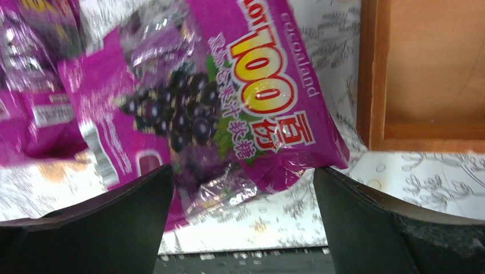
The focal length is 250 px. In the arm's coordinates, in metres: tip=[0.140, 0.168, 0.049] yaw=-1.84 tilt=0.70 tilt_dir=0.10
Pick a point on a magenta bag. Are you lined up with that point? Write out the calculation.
Magenta bag: at (194, 89)
Spot straight below the gripper: (243, 170)
Gap right in the picture ≈ -0.026 m
Gap up in the picture ≈ 0.048 m
Picture right, in the arm's axes = (cos(yaw), sin(yaw)) = (cos(-1.84), sin(-1.84)) = (-0.266, -0.964)
Picture up, in the arm's axes = (-sin(yaw), cos(yaw)) = (0.964, -0.266)
Move = gap right * picture right + gap up * picture up = -0.026 * (-0.266, -0.964) + 0.048 * (0.964, -0.266) = (0.053, 0.012) m
Goal = tip + move = (0.140, 0.168) + (0.053, 0.012) = (0.193, 0.180) m
Length of the move = sqrt(0.053^2 + 0.012^2) = 0.054 m
Lined up (within 0.02 m)? 0.054 >= 0.02, so no
